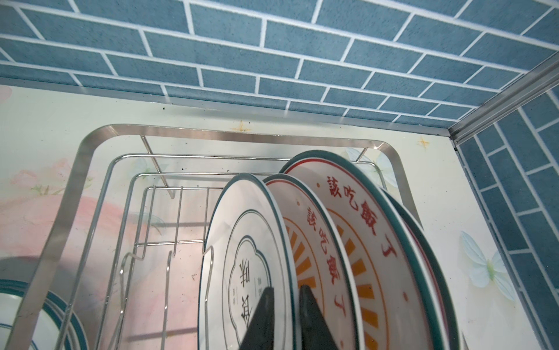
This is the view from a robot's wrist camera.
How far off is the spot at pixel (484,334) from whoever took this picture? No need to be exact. 11 in.
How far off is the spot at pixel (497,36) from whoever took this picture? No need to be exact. 12 in.
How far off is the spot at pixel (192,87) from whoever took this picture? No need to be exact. 13 in.
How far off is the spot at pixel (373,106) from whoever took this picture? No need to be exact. 16 in.
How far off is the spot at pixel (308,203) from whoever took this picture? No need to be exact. 5 in.
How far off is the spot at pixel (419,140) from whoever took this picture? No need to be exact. 17 in.
